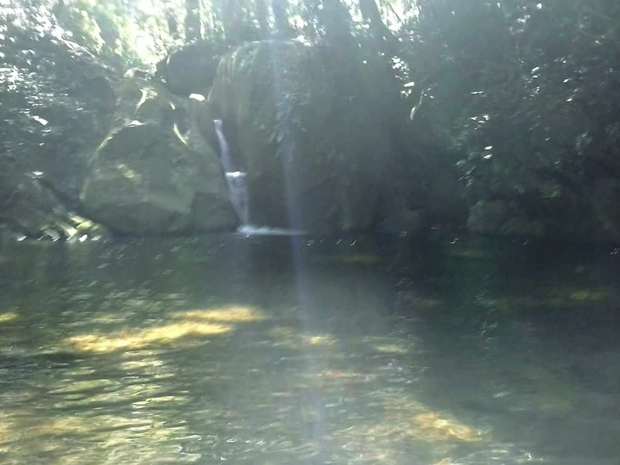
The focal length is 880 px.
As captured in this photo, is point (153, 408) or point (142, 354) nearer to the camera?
point (153, 408)

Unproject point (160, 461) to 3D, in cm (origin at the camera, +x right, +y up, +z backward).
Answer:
(-73, -112, -432)

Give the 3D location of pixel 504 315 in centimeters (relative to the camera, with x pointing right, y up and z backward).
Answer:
(176, -75, -797)

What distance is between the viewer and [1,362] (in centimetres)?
644

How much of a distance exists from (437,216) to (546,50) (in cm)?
559

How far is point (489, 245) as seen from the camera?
13.9m

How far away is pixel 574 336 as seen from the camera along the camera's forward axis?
23.0 ft

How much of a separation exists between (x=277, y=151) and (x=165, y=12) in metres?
9.70

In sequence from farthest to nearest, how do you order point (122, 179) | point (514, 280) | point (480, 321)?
point (122, 179) > point (514, 280) > point (480, 321)

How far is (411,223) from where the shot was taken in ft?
56.2

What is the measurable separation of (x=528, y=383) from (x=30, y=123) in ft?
52.2

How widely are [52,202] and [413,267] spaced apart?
30.5ft

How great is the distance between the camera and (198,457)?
4.38 m

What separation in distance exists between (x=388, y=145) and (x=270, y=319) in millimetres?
10298

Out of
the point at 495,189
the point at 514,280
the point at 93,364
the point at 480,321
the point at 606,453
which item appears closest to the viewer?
the point at 606,453

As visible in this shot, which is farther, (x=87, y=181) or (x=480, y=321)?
(x=87, y=181)

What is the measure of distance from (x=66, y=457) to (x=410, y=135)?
13695mm

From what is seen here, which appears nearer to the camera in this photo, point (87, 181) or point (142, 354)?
point (142, 354)

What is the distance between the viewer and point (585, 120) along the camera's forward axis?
12217mm

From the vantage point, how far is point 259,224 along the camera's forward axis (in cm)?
1791

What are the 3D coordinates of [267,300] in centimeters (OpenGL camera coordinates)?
(-44, -69, -896)

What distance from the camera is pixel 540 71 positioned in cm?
1244

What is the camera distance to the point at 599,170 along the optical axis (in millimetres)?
13717
